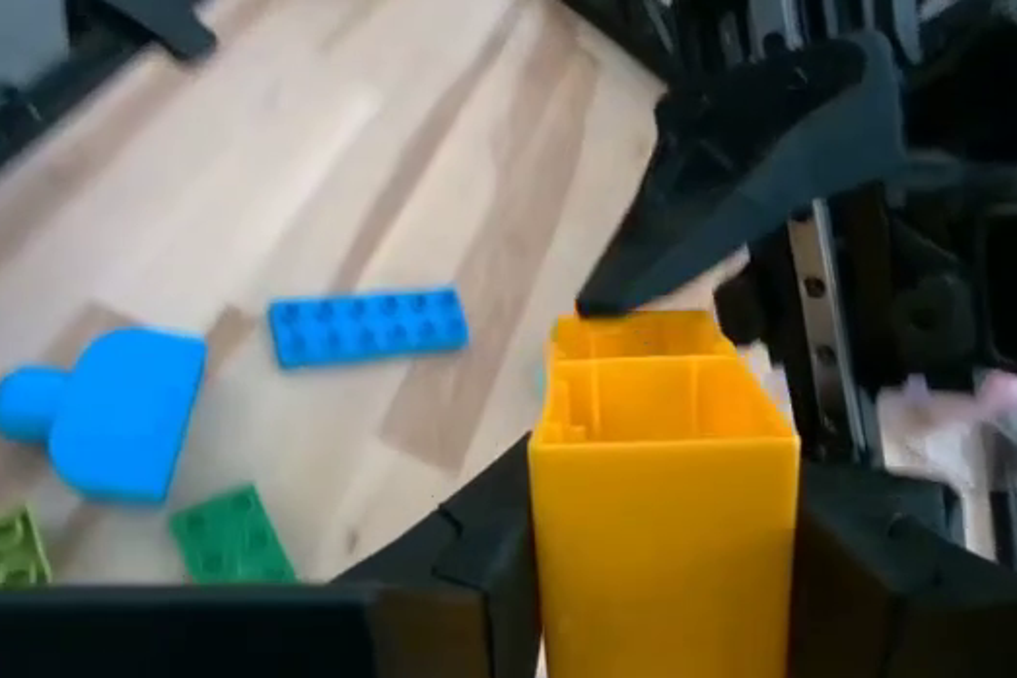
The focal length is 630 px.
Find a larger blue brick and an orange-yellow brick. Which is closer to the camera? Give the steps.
Larger blue brick: pixel (397, 323), depth ≈ 32.4 cm
Orange-yellow brick: pixel (716, 498), depth ≈ 7.3 cm
Compare the depths: 7.3 < 32.4
Closer: orange-yellow brick
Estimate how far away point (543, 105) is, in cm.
46.3
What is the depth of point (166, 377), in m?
0.24
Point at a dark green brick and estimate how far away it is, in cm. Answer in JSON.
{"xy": [224, 533], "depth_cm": 24.2}
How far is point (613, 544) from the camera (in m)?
0.07
